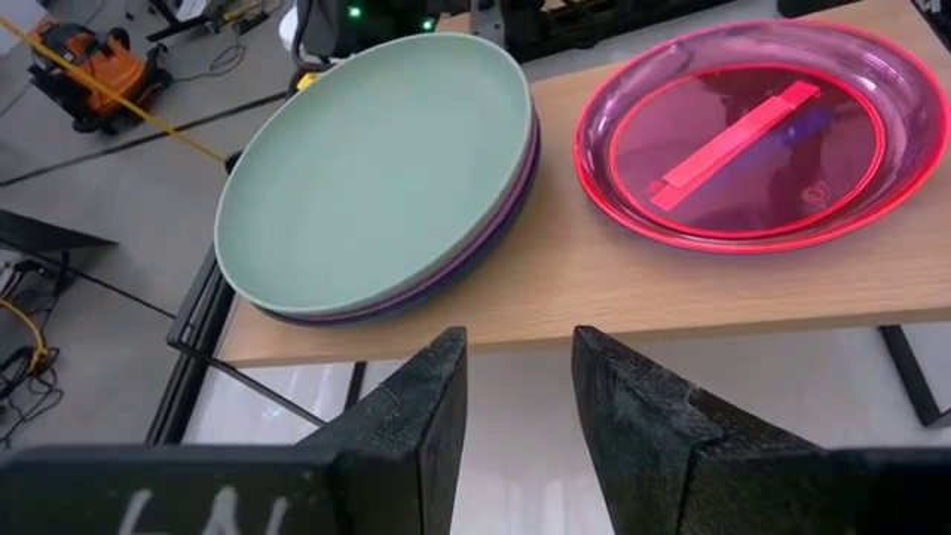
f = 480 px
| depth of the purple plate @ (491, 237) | 24 cm |
